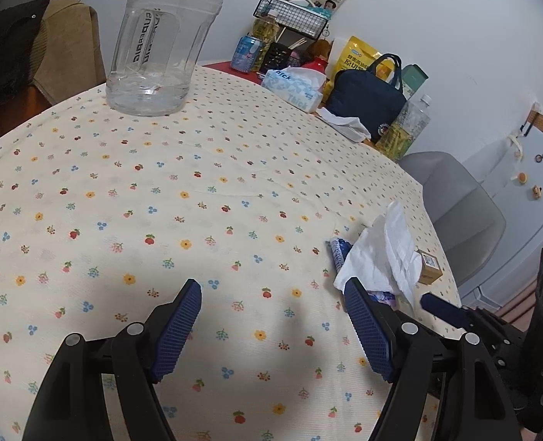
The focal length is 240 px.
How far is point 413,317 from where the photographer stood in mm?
211

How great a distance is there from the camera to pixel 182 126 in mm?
260

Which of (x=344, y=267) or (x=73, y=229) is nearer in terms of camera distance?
(x=73, y=229)

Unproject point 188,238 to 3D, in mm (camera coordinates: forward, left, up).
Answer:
(165, 60, -13)

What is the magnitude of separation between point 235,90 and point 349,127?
1.148ft

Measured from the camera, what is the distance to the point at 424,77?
0.689 m

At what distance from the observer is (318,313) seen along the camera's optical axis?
16.9cm

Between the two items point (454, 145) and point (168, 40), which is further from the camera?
point (454, 145)

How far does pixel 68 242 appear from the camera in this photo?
0.114 meters

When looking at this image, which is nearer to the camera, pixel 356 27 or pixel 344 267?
pixel 344 267

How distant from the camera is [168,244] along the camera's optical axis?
0.154 meters

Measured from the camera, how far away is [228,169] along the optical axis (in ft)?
0.787

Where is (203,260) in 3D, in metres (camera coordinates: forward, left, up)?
(0.159, 0.047, -0.027)

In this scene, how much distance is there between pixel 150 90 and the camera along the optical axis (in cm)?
22.9

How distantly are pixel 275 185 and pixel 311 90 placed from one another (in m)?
0.363

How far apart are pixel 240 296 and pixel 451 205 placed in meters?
0.811

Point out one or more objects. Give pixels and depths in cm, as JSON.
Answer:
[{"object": "worktop", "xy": [155, 204], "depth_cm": 17.0}]

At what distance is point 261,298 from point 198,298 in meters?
0.058
